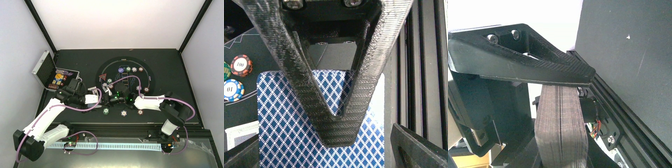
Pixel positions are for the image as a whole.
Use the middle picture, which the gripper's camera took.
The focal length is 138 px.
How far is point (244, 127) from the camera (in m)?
0.229
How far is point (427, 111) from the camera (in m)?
0.226
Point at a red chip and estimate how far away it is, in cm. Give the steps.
Pixel: (241, 65)
Edges: (232, 73), (249, 59)
Size in pixels = √((249 - 232)² + (73 - 59)²) = 22 px
Real size ≈ 4.2 cm
Depth = focal length × real size / size in pixels = 138 × 4.2 / 22 = 26.3 cm
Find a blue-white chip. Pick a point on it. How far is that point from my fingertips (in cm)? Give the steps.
Where the fingertips would meet: pixel (337, 132), depth ≈ 9.6 cm
Blue-white chip: pixel (232, 90), depth ≈ 25.7 cm
Ahead = object depth - fingertip depth = 25.7 - 9.6 = 16.1 cm
Right of the fingertips ≈ -19.6 cm
Down from the fingertips ≈ -2.3 cm
Straight-line distance = √(ahead² + right² + down²) = √(16.1² + (-19.6)² + (-2.3)²) = 25.5 cm
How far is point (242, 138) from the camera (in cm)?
22.6
